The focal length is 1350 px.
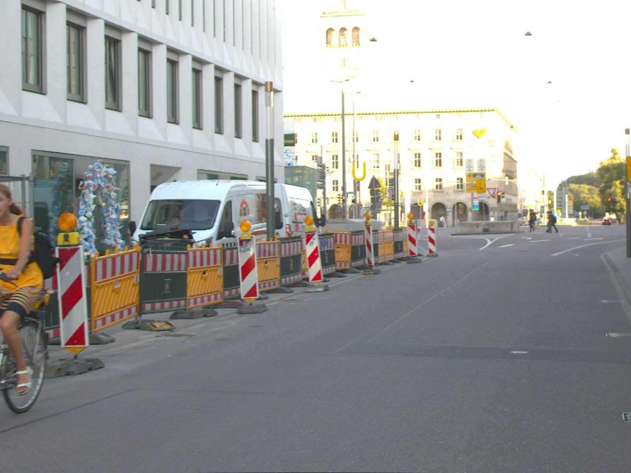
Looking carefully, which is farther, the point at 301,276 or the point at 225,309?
the point at 301,276

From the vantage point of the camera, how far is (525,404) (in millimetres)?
11269

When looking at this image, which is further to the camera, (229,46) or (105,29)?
(229,46)

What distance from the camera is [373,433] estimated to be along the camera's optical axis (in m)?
9.61

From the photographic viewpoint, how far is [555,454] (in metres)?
8.93

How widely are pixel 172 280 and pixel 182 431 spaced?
10358 millimetres

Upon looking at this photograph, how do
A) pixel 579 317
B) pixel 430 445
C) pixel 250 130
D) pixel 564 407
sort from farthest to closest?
pixel 250 130, pixel 579 317, pixel 564 407, pixel 430 445

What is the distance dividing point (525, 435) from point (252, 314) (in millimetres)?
12669

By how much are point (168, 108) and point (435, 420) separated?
97.2 feet

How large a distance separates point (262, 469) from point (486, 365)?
6382 mm

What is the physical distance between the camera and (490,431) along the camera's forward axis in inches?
385

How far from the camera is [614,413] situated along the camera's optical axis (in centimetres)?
1079

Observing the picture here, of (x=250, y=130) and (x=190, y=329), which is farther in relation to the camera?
(x=250, y=130)

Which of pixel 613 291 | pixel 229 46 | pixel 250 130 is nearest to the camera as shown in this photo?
pixel 613 291

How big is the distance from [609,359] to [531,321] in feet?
17.2

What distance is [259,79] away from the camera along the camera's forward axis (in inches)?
1937

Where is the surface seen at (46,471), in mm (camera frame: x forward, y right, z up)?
(7873, -1568, -1363)

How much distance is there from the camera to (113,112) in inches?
1349

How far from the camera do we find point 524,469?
827cm

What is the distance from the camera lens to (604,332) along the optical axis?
18538 mm

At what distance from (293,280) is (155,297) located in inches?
342

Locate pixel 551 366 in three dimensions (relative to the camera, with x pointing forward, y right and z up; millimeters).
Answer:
(14198, 2480, -1358)

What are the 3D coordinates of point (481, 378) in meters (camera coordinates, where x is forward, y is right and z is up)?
(13.08, 1.61, -1.36)
